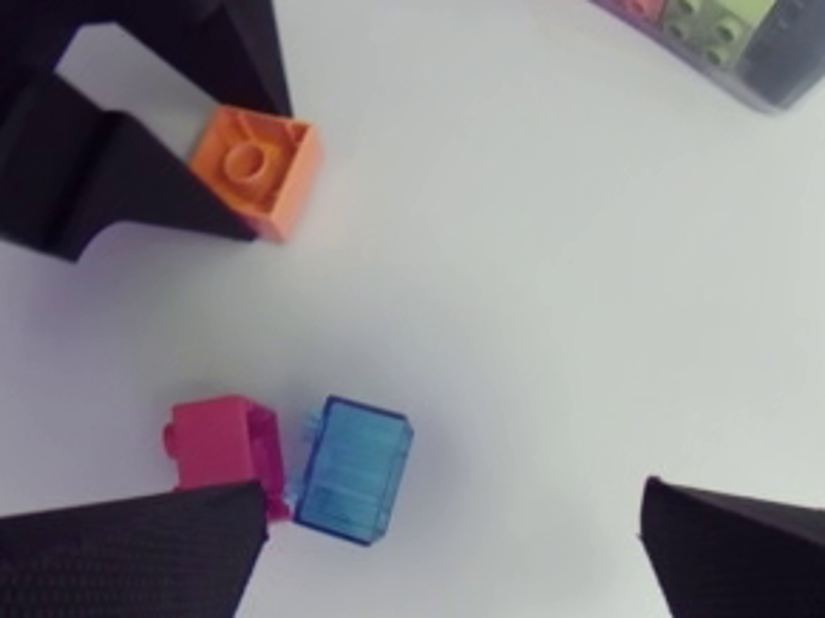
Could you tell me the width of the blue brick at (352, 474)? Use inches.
Maybe 0.8 in.

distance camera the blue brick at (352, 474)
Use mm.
Estimated at 143 mm.

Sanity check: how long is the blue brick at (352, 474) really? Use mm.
31 mm end to end.

